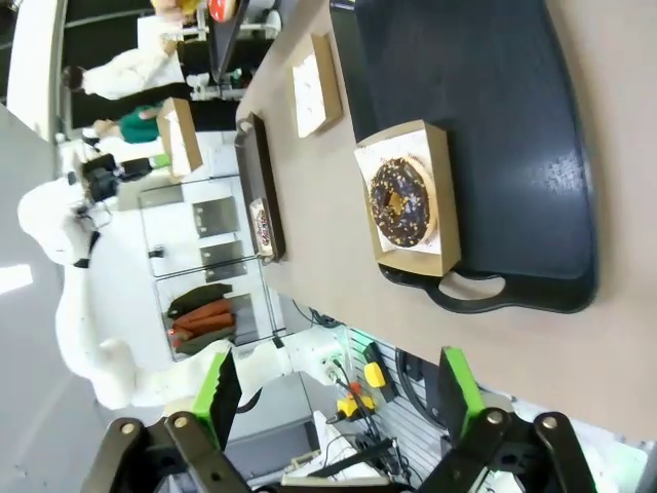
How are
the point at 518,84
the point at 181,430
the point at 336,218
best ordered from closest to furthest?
the point at 181,430 → the point at 518,84 → the point at 336,218

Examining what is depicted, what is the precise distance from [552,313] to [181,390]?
876 millimetres

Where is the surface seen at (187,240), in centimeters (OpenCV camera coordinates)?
(-169.7, -17.5, 420.6)

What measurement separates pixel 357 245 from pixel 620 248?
1.305 ft

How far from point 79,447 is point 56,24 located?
4.555 meters

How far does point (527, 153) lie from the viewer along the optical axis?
0.257 metres

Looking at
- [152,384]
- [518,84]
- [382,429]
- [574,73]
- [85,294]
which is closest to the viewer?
[574,73]

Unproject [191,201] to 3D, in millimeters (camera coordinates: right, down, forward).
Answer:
(-1662, -644, 4227)

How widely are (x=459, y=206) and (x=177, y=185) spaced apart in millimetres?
4365

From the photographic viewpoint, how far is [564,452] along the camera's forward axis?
0.071 meters

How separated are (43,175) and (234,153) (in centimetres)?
237.2

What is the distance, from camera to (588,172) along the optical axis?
204 millimetres

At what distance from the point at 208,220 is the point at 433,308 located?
13.873ft

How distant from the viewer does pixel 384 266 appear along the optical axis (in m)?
0.450

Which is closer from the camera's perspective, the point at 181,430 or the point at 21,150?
the point at 181,430

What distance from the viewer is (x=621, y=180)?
0.190 m

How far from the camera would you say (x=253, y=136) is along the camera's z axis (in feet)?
3.270

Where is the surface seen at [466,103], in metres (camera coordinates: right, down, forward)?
(0.122, -0.136, 0.299)

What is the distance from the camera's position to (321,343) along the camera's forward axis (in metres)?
1.058

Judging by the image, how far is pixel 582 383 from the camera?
0.243 meters

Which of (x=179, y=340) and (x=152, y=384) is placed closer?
(x=152, y=384)

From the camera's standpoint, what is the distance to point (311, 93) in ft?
1.887

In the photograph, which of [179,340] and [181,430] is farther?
[179,340]
